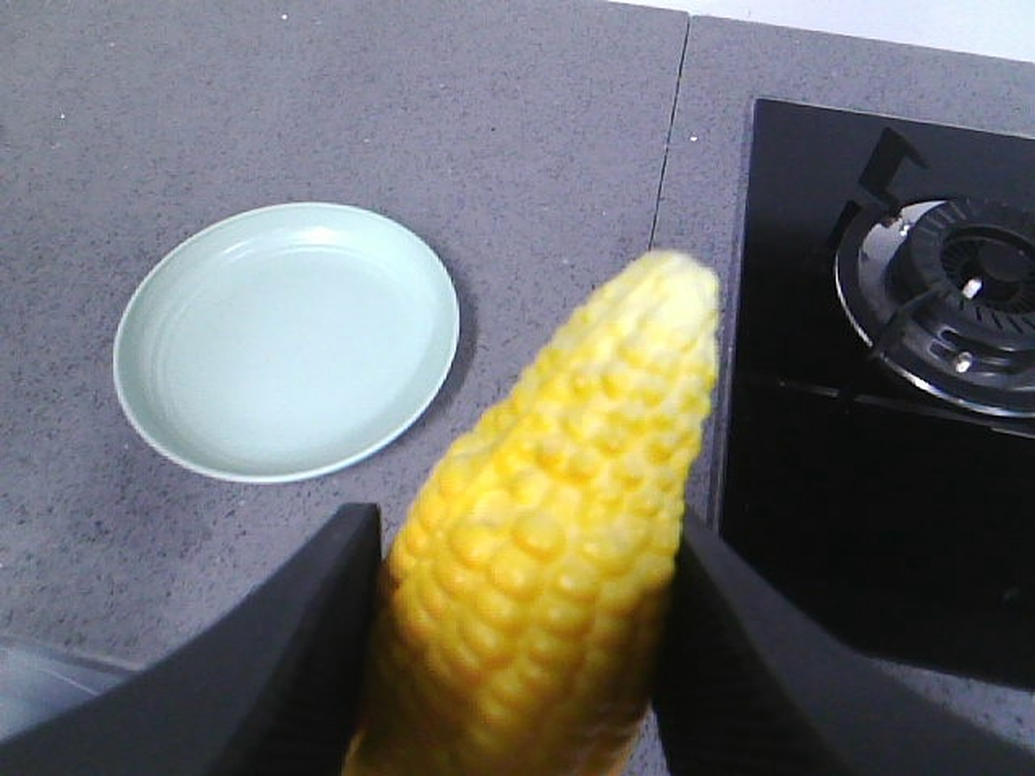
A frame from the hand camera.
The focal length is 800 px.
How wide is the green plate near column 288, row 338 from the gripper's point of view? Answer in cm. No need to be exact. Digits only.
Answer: 20
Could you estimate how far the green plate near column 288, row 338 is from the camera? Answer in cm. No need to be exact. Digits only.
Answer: 49
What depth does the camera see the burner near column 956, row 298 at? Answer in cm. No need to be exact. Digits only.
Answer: 48
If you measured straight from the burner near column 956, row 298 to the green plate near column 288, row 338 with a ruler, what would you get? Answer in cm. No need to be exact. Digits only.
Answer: 40
